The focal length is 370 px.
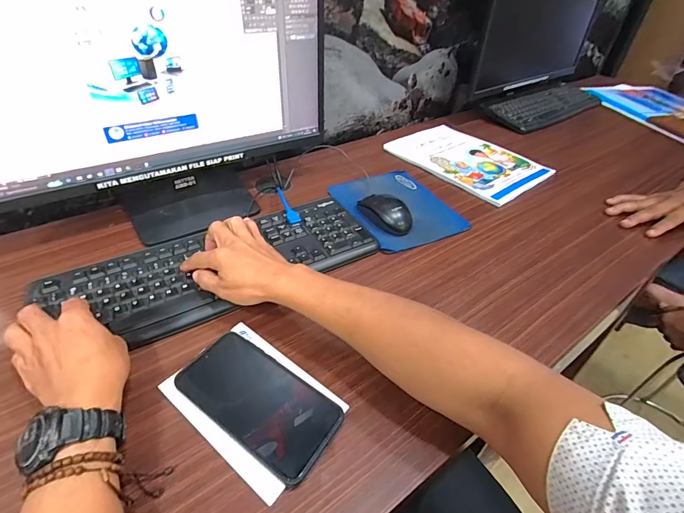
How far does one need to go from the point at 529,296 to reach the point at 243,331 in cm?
37.9

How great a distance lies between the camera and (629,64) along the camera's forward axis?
167.6cm

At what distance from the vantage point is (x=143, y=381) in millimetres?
384

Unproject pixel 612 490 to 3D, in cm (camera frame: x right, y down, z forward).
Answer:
(15.0, 12.9, 20.9)

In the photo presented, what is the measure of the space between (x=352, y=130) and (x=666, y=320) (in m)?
0.82

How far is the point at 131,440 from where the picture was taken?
33.9 cm

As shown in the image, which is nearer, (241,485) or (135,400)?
(241,485)

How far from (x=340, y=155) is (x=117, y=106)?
39.0 centimetres

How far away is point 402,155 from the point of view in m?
0.80

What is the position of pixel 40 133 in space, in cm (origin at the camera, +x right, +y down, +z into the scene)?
(-37.4, -15.4, 44.7)

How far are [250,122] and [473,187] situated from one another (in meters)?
0.42

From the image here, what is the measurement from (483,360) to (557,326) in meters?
0.24

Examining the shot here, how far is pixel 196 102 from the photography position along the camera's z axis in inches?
20.65

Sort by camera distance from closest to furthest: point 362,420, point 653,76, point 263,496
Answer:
point 263,496 < point 362,420 < point 653,76

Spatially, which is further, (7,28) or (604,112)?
(604,112)

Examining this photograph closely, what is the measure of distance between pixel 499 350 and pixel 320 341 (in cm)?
19.8

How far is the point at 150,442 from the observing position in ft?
1.11

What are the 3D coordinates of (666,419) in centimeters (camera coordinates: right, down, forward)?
(107.3, 53.5, 124.1)

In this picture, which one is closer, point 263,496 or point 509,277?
point 263,496

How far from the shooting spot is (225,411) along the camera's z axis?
1.166 feet

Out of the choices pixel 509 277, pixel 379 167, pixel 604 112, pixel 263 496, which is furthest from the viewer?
pixel 604 112

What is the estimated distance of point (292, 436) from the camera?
0.34 meters

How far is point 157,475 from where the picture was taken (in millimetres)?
318
